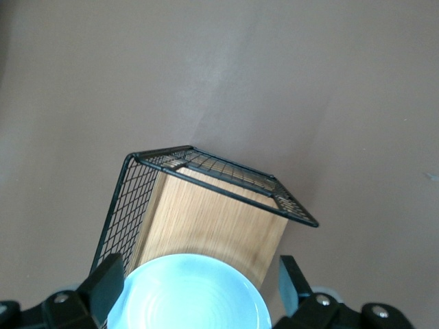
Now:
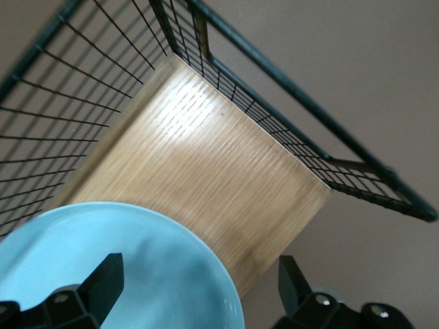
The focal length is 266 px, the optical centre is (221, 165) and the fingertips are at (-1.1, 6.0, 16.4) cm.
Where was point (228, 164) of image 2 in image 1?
[222, 209]
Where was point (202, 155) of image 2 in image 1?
[204, 210]
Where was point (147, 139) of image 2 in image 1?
[169, 211]
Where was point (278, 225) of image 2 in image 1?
[266, 234]
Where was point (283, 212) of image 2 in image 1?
[267, 226]
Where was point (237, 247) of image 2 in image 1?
[247, 255]
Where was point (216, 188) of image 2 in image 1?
[220, 225]
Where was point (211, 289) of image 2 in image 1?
[239, 286]
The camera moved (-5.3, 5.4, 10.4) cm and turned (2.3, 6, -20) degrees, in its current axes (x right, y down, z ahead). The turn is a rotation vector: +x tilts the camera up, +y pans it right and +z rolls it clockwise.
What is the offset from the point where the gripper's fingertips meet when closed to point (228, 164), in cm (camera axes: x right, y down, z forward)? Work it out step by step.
Match in image 1: (222, 209)
Lens distortion: small
Corrected for the turn = (222, 209) rotated by (-2.3, -6, 20) degrees = (177, 213)
Disparity in x = 177 - 228 = -51 px
Pixels from centre = 177 - 221 = -44 px
Depth = (focal length * move right - pixels from centre * move ahead) / disparity = (266 * (-5.3) - (-44) * 10.4) / (-51) = (-1409.8 - (-457.6)) / (-51) = -952.2 / (-51) = 18.7 cm
Right of the camera = (x - centre x) * depth / focal length = (228 - 221) * 18.7 / 266 = 0.5 cm
Down from the camera = (y - centre y) * depth / focal length = (164 - 165) * 18.7 / 266 = -0.1 cm
From the fingertips = (right, down, depth) - fingertips = (0.5, -0.1, 18.7) - (-1.1, 6.0, 16.4) = (1.6, -6.1, 2.3) cm
Would closing now pinch that exact spot? no
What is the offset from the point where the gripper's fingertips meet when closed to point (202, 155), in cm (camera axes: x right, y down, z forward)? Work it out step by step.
Match in image 1: (204, 210)
Lens distortion: small
Corrected for the turn = (204, 210) rotated by (-2.3, -6, 20) degrees = (159, 208)
Disparity in y = 208 - 155 = 53 px
Pixels from centre = 208 - 165 = 43 px
Depth = (focal length * move down - pixels from centre * move ahead) / disparity = (266 * 5.4 - 43 * 10.4) / 53 = (1436.4 - 447.2) / 53 = 989.2 / 53 = 18.7 cm
Right of the camera = (x - centre x) * depth / focal length = (202 - 221) * 18.7 / 266 = -1.3 cm
Down from the camera = (y - centre y) * depth / focal length = (155 - 165) * 18.7 / 266 = -0.7 cm
From the fingertips = (right, down, depth) - fingertips = (-1.3, -0.7, 18.7) - (-1.1, 6.0, 16.4) = (-0.2, -6.7, 2.3) cm
Would closing now pinch that exact spot? no
